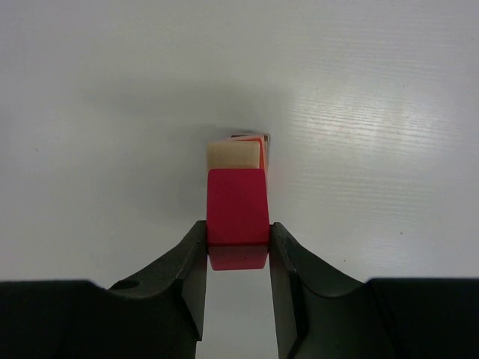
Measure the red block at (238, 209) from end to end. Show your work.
Actual size ≈ 5.4 cm
Edges: (238, 169), (238, 268)
Size in pixels = 268 − 169 = 99 px
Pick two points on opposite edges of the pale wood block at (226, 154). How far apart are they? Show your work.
Actual size ≈ 2.9 cm
Edges: (207, 155), (259, 153)
Size in pixels = √((259 − 207)² + (155 − 153)²) = 52 px
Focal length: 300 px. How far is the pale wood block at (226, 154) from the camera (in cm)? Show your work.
Distance from the camera = focal length × actual size / size in pixels = 300 × 2.9 / 52 = 16.7 cm
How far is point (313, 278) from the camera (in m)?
0.076
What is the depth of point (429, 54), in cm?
27.4
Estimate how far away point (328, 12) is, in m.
0.276
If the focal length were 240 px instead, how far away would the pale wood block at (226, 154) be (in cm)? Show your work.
Distance from the camera = focal length × actual size / size in pixels = 240 × 2.9 / 52 = 13.4 cm
